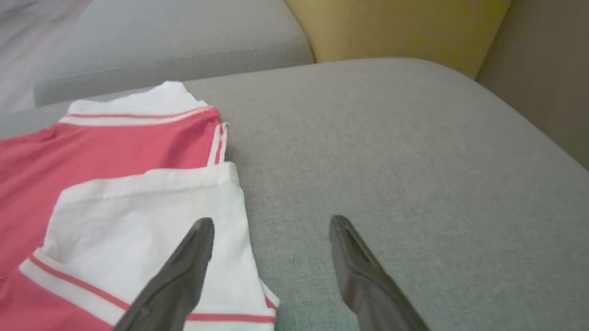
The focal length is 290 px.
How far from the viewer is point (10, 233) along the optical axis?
18.1cm

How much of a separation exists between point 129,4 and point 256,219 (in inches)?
29.08

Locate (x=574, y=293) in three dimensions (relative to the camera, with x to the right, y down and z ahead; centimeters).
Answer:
(17.3, 7.9, 17.6)

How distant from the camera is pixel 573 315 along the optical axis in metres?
0.166

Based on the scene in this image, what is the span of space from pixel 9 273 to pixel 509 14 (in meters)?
0.752

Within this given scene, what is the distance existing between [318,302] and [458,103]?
0.917 ft

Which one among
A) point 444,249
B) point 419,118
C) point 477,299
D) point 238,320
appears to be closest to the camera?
point 238,320

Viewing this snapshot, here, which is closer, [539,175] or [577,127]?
[539,175]

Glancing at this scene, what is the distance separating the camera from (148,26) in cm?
58.6

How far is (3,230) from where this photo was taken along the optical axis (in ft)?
0.599

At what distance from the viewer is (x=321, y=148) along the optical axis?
26.7 centimetres

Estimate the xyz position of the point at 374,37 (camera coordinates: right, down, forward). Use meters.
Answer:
(0.132, -0.212, 0.521)

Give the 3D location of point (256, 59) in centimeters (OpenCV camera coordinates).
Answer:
(-7.2, -19.8, 56.6)

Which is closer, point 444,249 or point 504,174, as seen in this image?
point 444,249

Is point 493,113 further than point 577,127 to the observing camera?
No

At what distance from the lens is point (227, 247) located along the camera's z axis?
178 mm

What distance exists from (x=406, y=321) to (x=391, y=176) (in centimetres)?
18.7

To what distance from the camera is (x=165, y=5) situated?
0.663 m

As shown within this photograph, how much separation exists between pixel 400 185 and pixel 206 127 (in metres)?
0.178

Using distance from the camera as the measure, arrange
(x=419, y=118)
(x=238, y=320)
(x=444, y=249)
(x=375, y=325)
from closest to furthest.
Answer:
1. (x=375, y=325)
2. (x=238, y=320)
3. (x=444, y=249)
4. (x=419, y=118)

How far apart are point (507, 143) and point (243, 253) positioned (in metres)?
0.264

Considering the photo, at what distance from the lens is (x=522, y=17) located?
52.7 cm

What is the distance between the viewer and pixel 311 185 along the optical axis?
23.2cm
